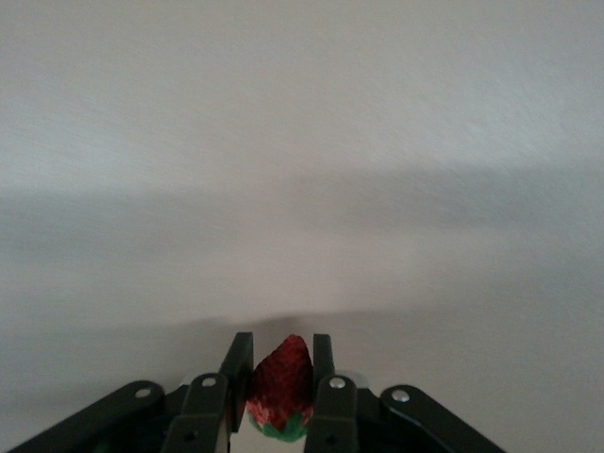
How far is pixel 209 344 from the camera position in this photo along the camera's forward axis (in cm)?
18.2

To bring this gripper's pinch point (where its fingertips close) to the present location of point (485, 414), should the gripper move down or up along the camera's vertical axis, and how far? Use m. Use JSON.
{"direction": "down", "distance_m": 0.036}

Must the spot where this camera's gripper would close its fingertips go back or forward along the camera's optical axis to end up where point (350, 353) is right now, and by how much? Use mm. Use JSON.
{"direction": "forward", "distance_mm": 21}

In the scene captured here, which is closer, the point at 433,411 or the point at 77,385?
the point at 433,411

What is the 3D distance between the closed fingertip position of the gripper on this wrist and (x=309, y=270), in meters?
0.047

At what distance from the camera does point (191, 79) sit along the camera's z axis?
6.50 inches

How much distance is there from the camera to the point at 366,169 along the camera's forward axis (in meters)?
0.173

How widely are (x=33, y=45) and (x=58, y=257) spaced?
3.75 inches

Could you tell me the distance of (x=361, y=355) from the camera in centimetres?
18.6

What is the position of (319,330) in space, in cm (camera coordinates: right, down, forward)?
(0.7, 5.0, 18.3)

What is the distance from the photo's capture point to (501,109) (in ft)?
0.564

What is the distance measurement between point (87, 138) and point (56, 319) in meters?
0.089

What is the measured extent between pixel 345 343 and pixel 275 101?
0.402 feet

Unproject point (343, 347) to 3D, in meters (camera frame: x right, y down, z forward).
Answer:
(0.020, 0.059, 0.185)

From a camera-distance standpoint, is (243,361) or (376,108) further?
(376,108)

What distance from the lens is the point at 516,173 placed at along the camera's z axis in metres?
0.176

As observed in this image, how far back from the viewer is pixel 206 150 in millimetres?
169

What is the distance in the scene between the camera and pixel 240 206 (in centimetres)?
17.3

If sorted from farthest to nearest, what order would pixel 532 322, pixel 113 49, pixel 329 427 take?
pixel 532 322 → pixel 113 49 → pixel 329 427

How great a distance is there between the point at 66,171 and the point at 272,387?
0.442 ft

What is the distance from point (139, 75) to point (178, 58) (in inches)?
0.77

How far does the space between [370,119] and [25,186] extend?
0.537ft

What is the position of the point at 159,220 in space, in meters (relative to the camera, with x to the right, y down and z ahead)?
(-0.069, -0.005, 0.173)

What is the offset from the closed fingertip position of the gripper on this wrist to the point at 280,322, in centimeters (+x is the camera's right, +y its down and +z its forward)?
(-0.2, -1.7, 1.7)

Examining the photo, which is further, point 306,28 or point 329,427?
point 306,28

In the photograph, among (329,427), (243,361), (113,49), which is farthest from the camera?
(113,49)

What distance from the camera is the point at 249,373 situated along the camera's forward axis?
0.152 m
